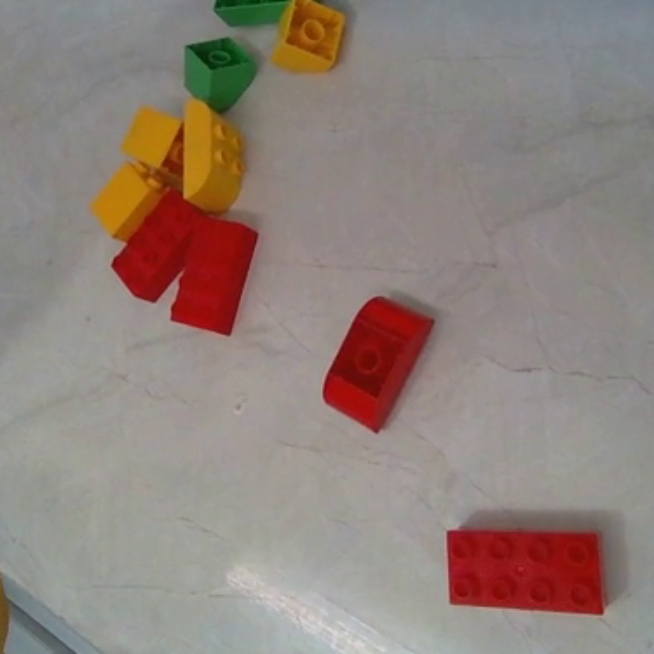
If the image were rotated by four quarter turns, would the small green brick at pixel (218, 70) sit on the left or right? left
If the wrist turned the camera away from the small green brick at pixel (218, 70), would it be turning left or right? right
